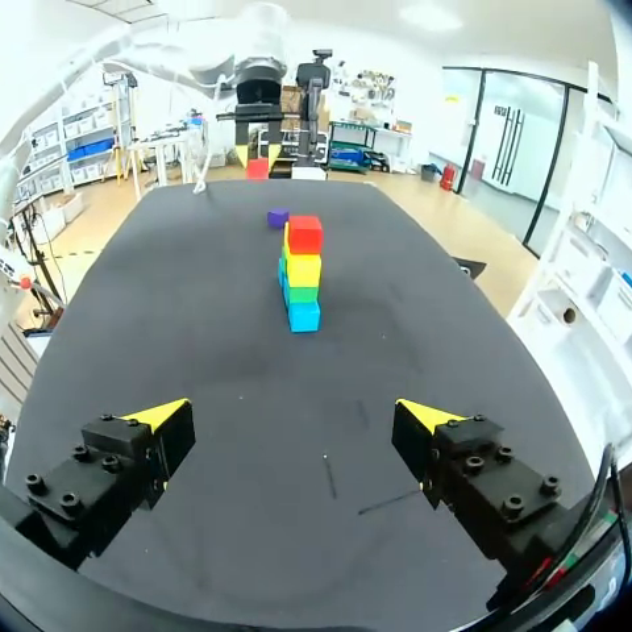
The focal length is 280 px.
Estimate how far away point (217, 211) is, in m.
0.555
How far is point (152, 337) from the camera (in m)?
0.290
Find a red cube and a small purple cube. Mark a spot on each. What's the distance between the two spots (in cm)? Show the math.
Red cube: pixel (304, 227), depth ~ 25.8 cm
Small purple cube: pixel (278, 216), depth ~ 49.6 cm
Offset in the image plane ~ 10.4 cm
Depth offset = 49.6 - 25.8 = 23.8 cm
Distance = sqrt(offset in the image plane**2 + depth offset**2) = sqrt(10.4**2 + 23.8**2) = 26.0 cm
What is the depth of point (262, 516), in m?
0.166
